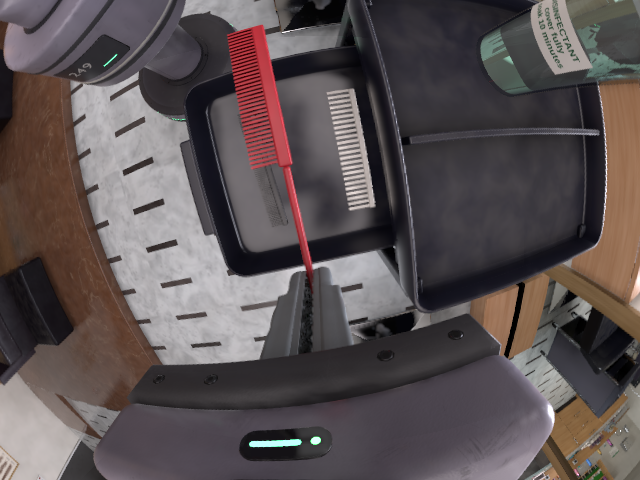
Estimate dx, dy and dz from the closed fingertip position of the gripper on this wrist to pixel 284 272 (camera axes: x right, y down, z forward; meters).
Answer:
(-0.163, 0.121, 1.027)

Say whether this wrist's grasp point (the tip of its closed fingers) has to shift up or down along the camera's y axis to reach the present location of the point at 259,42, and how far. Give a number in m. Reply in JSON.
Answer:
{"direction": "up", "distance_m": 0.168}

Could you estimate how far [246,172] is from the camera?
384mm

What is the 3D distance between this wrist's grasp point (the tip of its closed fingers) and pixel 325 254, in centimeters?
19.7

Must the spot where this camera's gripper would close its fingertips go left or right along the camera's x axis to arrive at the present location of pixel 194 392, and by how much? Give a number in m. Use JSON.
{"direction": "left", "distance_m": 0.031}

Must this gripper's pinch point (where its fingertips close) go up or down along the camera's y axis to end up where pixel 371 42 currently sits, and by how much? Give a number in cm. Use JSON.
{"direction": "up", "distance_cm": 20.0}

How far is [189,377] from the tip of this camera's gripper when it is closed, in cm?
12.3

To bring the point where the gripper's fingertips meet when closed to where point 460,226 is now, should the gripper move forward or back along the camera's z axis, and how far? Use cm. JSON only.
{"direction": "forward", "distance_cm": 9.0}

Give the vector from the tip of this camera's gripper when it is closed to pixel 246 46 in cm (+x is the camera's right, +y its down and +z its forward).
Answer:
(-4.6, -16.6, -4.2)

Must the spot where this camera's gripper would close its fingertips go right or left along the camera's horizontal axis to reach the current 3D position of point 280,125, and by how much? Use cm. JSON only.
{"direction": "left", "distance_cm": 2.1}

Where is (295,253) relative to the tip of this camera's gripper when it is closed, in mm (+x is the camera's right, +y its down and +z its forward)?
(-33, -11, 219)

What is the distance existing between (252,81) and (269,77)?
0.01m

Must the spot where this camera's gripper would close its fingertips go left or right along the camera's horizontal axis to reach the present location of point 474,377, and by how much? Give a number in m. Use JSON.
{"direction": "right", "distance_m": 0.039}

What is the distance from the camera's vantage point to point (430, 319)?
4.318 feet

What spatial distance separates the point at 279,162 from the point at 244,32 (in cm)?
10.4

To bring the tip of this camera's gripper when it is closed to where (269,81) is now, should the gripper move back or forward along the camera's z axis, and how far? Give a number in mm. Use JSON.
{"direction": "back", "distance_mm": 36}

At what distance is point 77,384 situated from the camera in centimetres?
143.7

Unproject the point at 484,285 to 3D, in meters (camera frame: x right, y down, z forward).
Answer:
(0.197, 0.054, 0.265)

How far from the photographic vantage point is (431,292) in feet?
0.94
